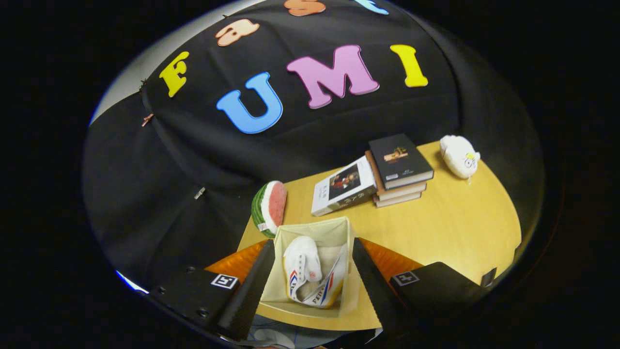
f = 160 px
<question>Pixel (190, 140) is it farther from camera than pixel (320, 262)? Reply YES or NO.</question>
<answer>YES</answer>
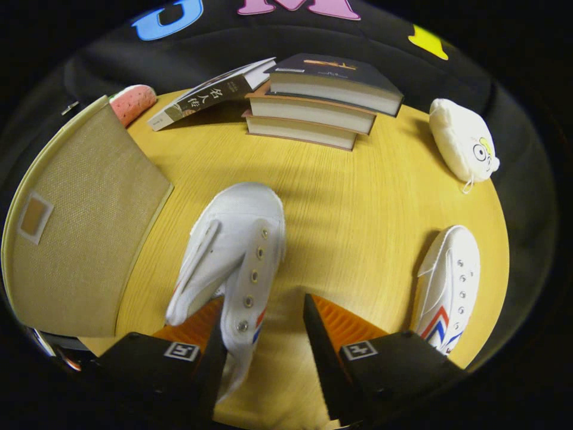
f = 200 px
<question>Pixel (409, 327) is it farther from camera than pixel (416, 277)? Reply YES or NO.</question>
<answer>NO</answer>
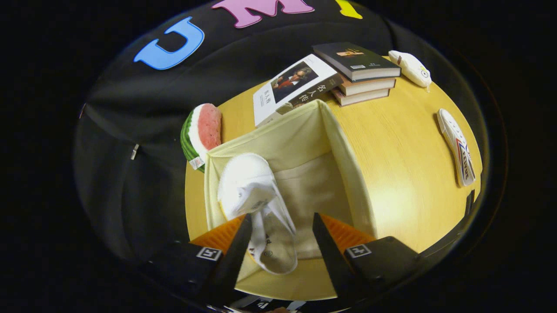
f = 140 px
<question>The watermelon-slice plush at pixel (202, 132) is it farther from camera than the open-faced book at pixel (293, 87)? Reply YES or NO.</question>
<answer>YES</answer>
